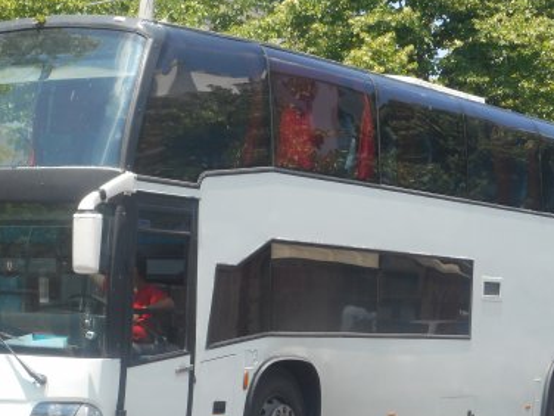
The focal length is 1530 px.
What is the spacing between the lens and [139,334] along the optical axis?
12.1 m

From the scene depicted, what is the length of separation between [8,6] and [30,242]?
44.8 feet

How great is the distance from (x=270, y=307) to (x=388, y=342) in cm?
222

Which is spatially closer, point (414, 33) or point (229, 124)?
point (229, 124)

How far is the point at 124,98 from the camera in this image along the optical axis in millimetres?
12087

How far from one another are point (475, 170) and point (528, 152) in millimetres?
1394

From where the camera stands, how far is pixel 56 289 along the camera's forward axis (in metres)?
11.8

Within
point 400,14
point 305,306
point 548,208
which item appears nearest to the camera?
point 305,306

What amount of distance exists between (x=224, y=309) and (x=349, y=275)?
2189mm

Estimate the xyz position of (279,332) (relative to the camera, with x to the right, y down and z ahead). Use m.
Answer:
(0.02, 1.13, 13.88)

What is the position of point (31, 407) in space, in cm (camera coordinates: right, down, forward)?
(-188, 153, 1168)

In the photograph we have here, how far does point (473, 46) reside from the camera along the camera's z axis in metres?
31.4

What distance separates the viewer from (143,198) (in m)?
12.1

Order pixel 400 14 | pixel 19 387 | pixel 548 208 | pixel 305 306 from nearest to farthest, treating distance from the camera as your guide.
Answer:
pixel 19 387, pixel 305 306, pixel 548 208, pixel 400 14

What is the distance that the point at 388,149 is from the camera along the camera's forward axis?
15494 mm

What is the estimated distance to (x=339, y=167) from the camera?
48.5 feet

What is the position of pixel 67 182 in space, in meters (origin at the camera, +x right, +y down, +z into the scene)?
(-1.62, -0.20, 11.82)

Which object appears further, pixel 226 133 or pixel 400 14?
pixel 400 14

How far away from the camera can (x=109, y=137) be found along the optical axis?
11991mm

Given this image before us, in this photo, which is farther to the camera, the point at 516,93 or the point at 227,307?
the point at 516,93

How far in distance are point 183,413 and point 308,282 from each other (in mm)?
2363

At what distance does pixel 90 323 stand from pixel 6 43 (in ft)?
8.93

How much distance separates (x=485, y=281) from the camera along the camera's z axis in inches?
683
